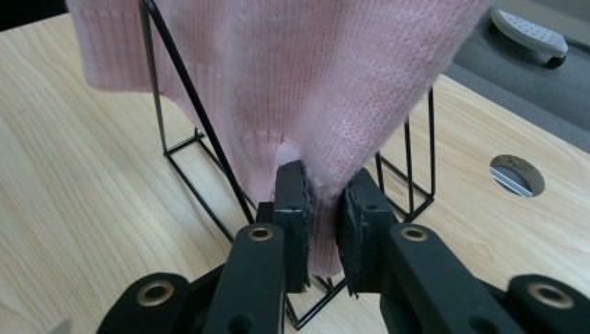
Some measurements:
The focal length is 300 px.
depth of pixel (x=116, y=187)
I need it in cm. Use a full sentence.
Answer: Looking through the camera, pixel (x=116, y=187) is about 26.0 cm away.
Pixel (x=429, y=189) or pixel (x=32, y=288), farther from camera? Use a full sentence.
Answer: Out of pixel (x=429, y=189) and pixel (x=32, y=288), the one further from the camera is pixel (x=429, y=189).
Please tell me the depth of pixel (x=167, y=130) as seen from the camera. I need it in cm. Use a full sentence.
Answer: The z-distance from the camera to pixel (x=167, y=130) is 30.1 cm.
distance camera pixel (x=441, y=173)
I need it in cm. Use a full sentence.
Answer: The camera sees pixel (x=441, y=173) at a depth of 28.6 cm.
